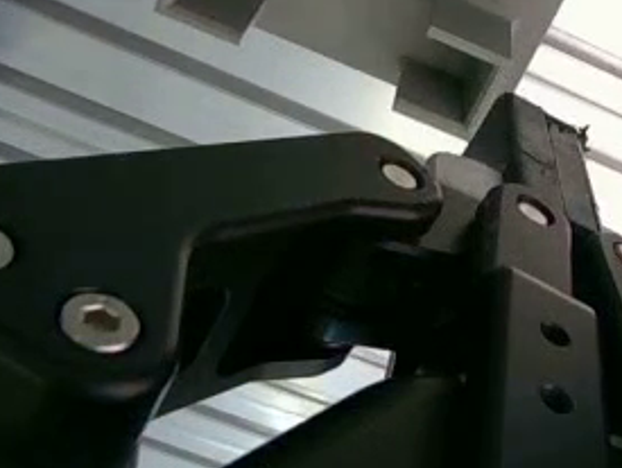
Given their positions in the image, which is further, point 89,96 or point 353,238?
point 89,96

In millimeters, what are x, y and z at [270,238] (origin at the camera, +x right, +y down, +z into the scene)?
(-4, 0, 97)

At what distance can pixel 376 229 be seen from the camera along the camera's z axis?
4.16 inches

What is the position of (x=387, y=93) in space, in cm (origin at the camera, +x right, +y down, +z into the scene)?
(3.3, -6.0, 38.3)

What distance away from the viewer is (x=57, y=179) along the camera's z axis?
8.9 cm

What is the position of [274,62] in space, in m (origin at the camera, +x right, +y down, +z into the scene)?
(-0.015, -0.073, 0.384)

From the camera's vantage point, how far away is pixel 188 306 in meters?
0.096

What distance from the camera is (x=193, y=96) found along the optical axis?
0.401 meters

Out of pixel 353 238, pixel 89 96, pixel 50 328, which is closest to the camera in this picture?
pixel 50 328

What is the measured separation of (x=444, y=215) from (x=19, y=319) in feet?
0.197

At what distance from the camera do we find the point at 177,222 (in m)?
0.090

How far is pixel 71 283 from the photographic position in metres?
0.078

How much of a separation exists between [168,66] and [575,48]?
0.569 ft

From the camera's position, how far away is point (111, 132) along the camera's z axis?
421mm

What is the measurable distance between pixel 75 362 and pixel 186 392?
3.1 centimetres

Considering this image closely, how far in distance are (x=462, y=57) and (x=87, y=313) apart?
303 mm

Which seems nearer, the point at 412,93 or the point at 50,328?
the point at 50,328

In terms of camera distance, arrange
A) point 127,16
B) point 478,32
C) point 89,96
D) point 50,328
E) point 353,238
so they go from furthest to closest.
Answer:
1. point 89,96
2. point 127,16
3. point 478,32
4. point 353,238
5. point 50,328

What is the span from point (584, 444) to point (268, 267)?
4.0 centimetres

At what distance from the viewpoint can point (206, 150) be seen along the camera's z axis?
102 millimetres

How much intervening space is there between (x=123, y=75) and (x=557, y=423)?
0.350 m

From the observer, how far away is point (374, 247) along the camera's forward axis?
0.350ft

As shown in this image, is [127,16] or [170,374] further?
[127,16]
